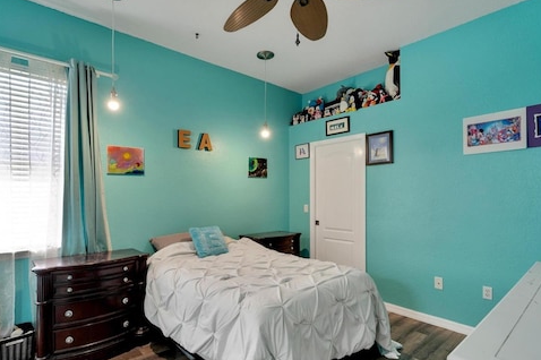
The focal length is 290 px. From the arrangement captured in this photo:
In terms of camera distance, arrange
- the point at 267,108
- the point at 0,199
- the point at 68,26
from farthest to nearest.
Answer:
the point at 267,108, the point at 68,26, the point at 0,199

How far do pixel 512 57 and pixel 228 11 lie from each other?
99.9 inches

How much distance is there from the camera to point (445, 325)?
286cm

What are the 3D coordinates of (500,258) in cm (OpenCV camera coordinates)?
(206, 71, 257)

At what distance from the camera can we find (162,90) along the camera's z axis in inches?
127

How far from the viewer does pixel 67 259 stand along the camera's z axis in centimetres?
230

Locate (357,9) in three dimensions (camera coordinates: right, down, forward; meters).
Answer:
(0.76, -1.49, 2.61)

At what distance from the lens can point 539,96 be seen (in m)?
2.45

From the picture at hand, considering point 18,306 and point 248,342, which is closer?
point 248,342

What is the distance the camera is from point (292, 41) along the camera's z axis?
10.3 feet

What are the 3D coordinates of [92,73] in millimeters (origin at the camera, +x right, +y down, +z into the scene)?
(-1655, -982, 2660)

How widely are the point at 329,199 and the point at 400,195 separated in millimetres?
984

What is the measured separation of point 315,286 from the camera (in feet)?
6.34

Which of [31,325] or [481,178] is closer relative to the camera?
[31,325]

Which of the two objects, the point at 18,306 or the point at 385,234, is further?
the point at 385,234

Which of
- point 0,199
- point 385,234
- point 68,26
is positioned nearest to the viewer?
point 0,199

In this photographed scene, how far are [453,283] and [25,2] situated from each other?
4.65 metres

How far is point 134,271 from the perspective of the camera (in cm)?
248

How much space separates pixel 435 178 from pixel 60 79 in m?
3.69

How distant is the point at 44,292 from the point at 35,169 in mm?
1030

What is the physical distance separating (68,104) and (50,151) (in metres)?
0.44

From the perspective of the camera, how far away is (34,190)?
236 centimetres

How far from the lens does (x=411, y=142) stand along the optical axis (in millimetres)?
3202
